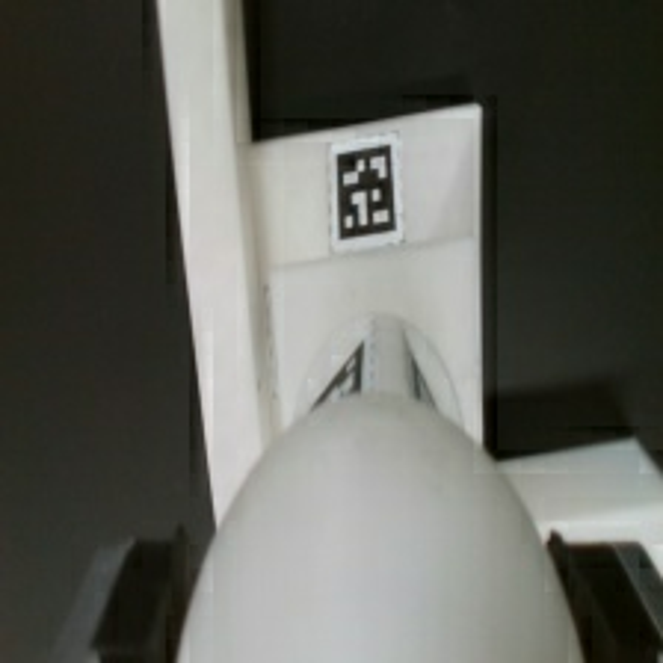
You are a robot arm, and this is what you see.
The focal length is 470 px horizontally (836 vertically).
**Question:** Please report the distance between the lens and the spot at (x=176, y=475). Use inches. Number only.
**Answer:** 8.2

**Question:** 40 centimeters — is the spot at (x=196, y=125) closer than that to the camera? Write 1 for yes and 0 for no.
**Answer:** 1

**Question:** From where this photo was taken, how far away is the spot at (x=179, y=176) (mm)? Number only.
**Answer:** 155

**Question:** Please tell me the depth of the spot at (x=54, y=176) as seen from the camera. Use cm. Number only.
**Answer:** 18.7

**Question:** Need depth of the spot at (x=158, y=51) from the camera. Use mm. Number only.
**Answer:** 178

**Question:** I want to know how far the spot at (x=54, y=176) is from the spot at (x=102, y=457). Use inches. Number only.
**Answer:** 2.7

